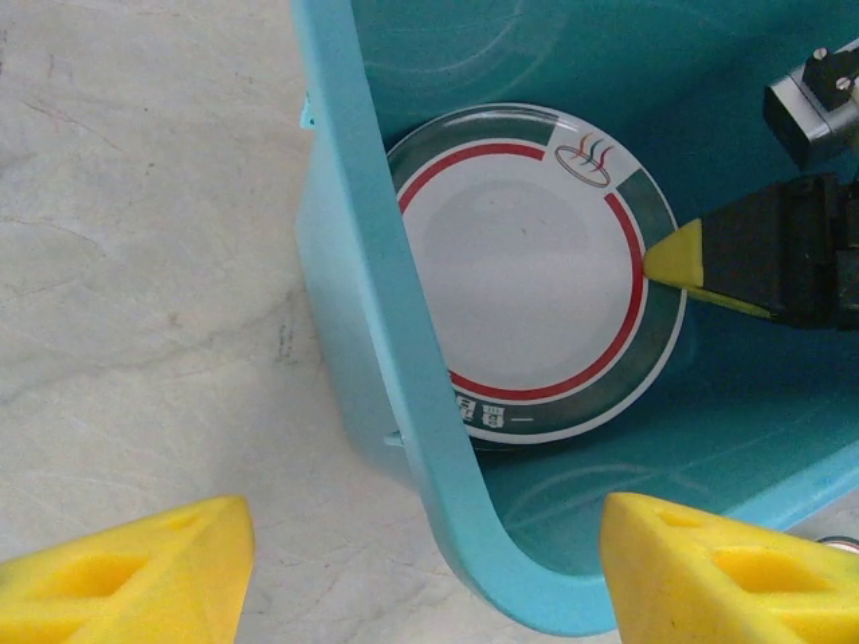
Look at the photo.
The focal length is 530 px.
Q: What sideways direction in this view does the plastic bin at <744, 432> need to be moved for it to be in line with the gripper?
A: Left.
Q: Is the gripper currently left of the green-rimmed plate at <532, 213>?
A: Yes.
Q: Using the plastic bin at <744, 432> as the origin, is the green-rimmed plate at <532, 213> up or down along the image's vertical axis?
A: Up.
